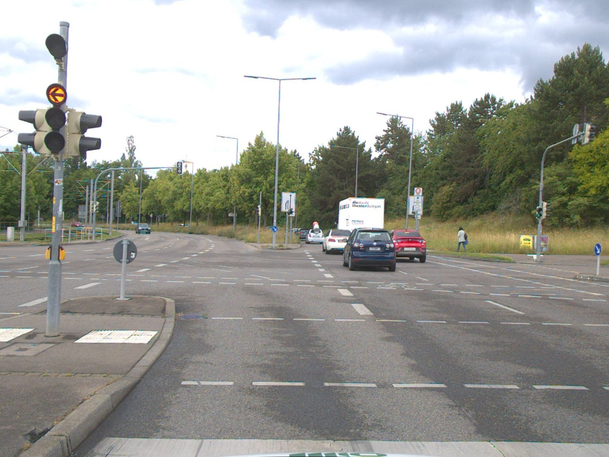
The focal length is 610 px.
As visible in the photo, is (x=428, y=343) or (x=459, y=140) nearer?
(x=428, y=343)

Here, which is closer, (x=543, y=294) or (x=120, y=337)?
(x=120, y=337)

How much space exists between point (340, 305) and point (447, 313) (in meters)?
2.12

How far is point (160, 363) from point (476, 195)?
6830cm

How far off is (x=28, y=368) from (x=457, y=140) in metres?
75.3

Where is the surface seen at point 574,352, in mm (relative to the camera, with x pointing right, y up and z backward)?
(3396, -1482, -7715)

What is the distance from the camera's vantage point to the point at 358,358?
7202mm

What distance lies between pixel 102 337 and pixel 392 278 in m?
12.2

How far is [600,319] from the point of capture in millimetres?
10617

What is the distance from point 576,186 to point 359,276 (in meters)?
36.0

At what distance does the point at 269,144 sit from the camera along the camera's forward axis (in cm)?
6453

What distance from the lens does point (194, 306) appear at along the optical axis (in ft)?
37.2

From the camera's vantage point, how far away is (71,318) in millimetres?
9600

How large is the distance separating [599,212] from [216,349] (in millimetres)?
48439

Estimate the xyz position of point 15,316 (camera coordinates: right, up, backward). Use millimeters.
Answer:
(-4672, -1346, -9932)

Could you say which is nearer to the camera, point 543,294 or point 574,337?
point 574,337

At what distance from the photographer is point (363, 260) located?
22.2 meters

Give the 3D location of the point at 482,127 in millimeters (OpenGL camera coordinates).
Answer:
(19938, 10852, -68825)

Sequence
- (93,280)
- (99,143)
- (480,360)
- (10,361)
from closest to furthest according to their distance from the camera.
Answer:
(10,361), (480,360), (99,143), (93,280)

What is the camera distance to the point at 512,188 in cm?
6719

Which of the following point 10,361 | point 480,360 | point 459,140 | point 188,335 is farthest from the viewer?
point 459,140

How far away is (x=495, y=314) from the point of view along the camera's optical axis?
11206 millimetres

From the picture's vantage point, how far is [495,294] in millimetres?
14611
